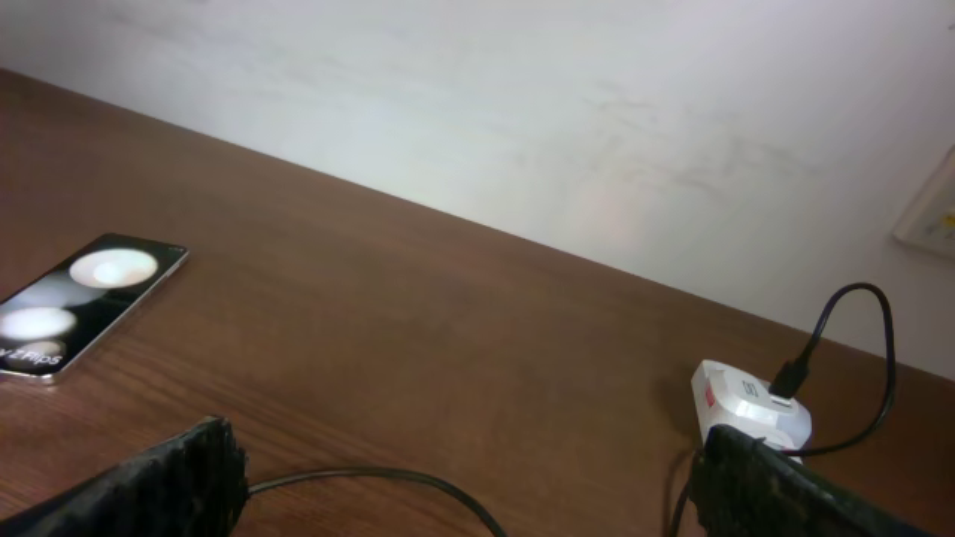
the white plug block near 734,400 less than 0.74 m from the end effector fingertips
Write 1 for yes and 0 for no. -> 1
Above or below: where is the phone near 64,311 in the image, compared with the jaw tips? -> above
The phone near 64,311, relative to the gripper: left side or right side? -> left
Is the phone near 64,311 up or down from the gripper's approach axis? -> down
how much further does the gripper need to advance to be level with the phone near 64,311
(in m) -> 0.211
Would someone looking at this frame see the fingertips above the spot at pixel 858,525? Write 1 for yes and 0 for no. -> 1
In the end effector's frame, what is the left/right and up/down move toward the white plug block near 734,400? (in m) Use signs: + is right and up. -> (0.181, -0.153)
